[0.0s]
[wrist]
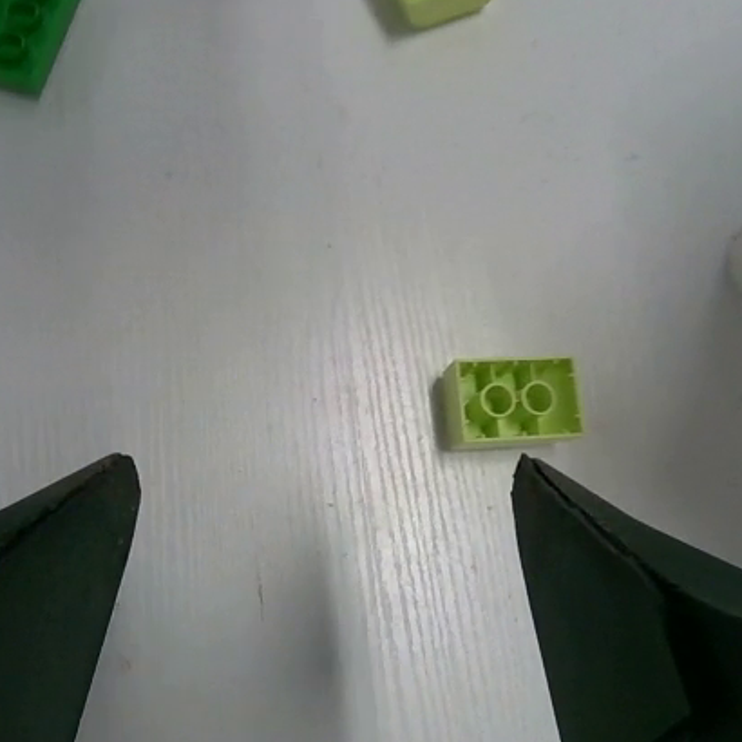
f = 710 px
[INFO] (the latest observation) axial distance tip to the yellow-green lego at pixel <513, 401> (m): 0.084
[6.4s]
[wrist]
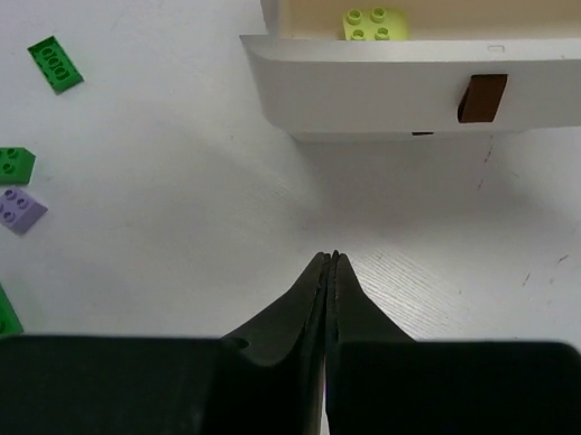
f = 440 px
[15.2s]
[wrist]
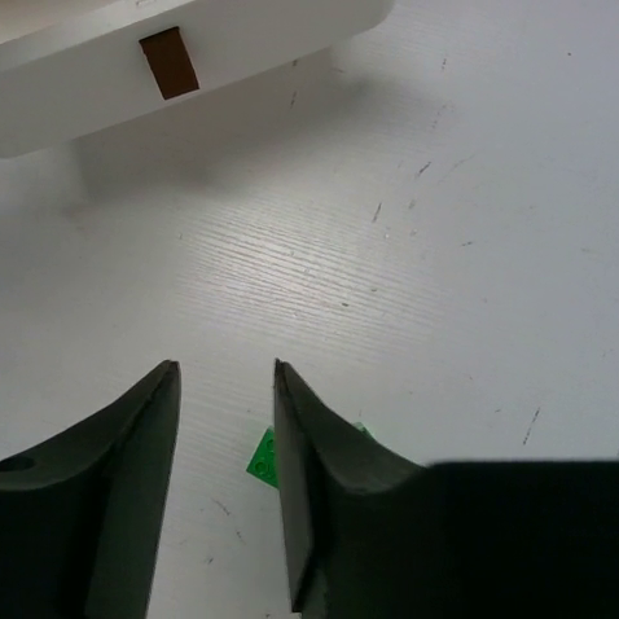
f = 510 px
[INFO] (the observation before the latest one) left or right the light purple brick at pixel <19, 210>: left
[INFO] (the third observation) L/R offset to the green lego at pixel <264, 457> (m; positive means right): 0.017
